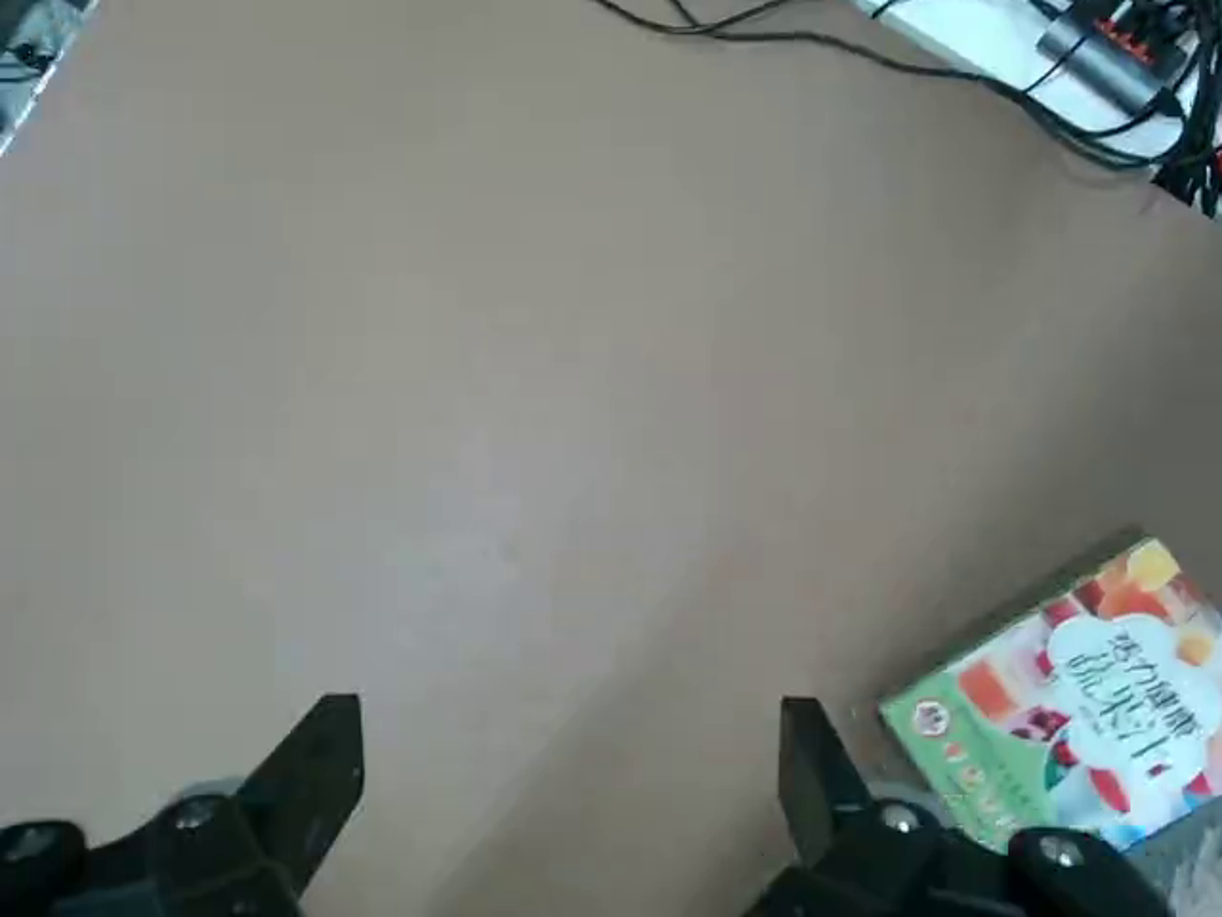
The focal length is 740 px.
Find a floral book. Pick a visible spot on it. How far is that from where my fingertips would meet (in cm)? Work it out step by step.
Where the fingertips would meet: pixel (575, 709), depth: about 15.6 cm
Floral book: pixel (1072, 707), depth: about 54.3 cm
Ahead = object depth - fingertip depth = 54.3 - 15.6 = 38.7 cm
Right of the fingertips: about 34.7 cm
Down from the fingertips: about 12.6 cm
Straight-line distance = sqrt(ahead^2 + right^2 + down^2) = sqrt(38.7^2 + 34.7^2 + 12.6^2) = 53.5 cm
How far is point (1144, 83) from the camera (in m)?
0.555
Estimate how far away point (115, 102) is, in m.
0.686
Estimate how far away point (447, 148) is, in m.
0.638
